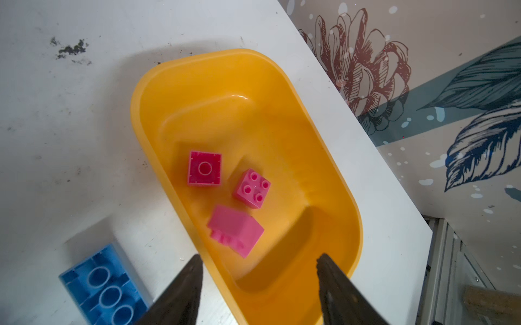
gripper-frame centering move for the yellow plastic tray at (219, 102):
Left by 1.9 inches and up by 1.7 inches
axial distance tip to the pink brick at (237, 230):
2.5 inches
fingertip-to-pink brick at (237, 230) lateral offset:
Left by 0.7 inches
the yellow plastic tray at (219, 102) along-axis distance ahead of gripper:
6.9 inches
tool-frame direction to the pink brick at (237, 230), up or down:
Down
